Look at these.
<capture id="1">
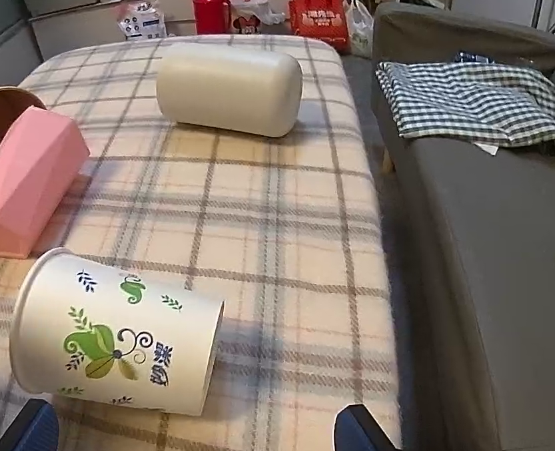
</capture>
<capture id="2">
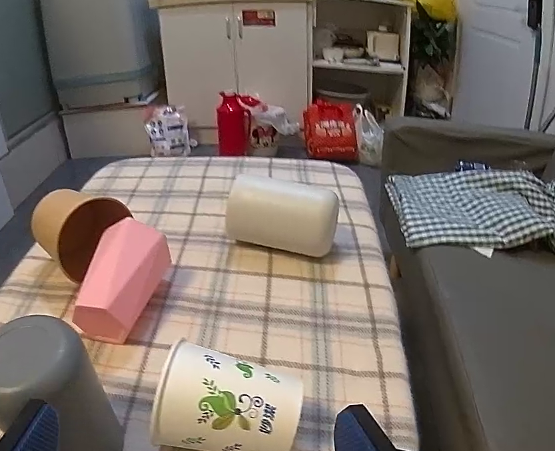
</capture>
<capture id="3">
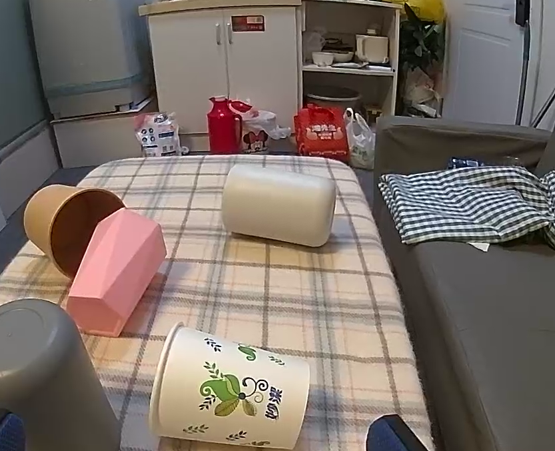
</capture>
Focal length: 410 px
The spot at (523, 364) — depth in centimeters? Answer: About 53.9 centimetres
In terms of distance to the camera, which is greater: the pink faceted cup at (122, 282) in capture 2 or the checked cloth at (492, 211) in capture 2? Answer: The checked cloth
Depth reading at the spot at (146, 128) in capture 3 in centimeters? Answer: About 185.9 centimetres
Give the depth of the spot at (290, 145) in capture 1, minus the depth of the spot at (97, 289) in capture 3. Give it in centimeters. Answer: 5.1 centimetres
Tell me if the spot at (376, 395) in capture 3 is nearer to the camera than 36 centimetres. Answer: Yes
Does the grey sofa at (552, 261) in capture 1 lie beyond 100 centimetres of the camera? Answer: No
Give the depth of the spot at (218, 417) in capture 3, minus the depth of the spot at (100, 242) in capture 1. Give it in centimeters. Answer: -5.7 centimetres
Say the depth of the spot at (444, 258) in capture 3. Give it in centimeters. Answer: About 76.8 centimetres
